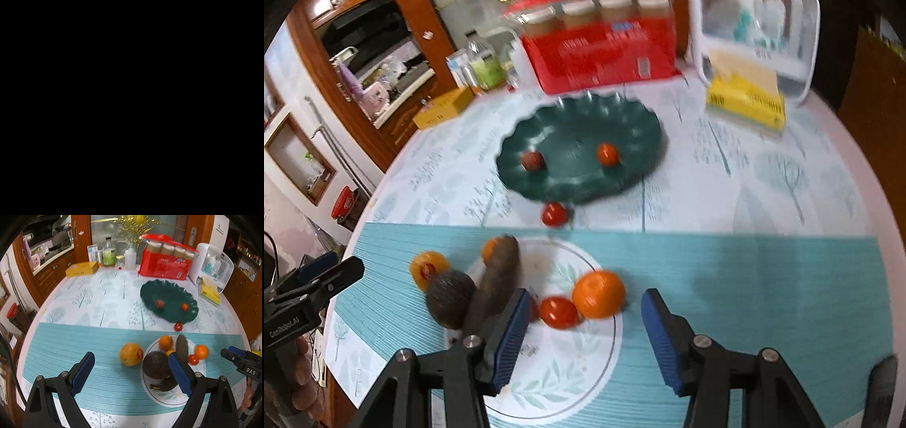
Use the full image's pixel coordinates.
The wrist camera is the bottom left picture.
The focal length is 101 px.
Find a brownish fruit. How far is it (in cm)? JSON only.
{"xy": [159, 304], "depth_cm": 31.9}
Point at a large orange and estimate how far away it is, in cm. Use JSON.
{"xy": [131, 354], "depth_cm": 19.6}
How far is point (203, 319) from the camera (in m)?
0.33
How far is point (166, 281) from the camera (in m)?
0.42
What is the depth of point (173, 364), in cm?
9.4
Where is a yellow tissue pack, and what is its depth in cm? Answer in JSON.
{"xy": [210, 293], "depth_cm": 37.5}
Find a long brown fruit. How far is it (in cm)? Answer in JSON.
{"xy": [181, 345], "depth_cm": 20.5}
